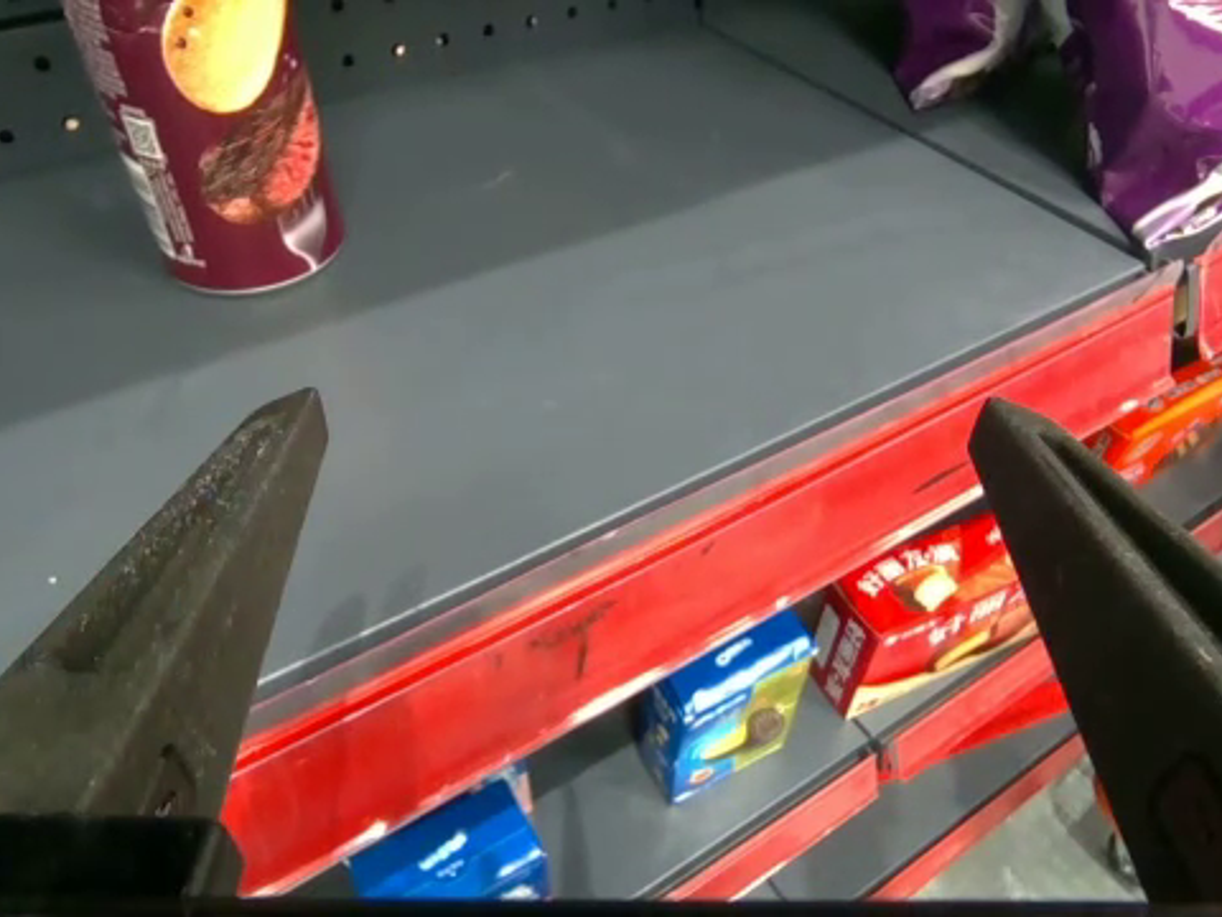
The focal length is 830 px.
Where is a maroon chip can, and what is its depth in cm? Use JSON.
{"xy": [194, 64], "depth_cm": 22.6}
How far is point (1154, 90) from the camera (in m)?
0.317
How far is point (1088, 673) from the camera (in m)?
0.095
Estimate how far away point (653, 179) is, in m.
0.346
